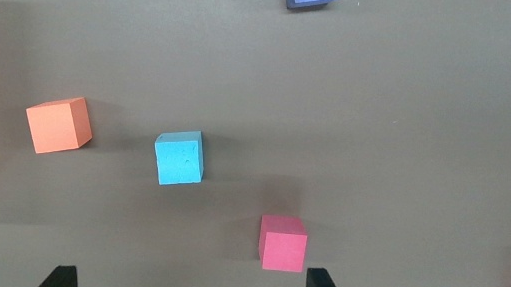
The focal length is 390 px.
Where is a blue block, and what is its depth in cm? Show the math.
Position in the image: (178, 150)
Edge pixels: (177, 132), (181, 183)
Size in pixels = √((181 - 177)² + (183 - 132)²) = 51 px
Real size ≈ 7.2 cm
Depth = focal length × real size / size in pixels = 390 × 7.2 / 51 = 55.1 cm
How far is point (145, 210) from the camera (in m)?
0.60
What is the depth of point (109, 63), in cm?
55.5
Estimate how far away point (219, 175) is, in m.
0.59
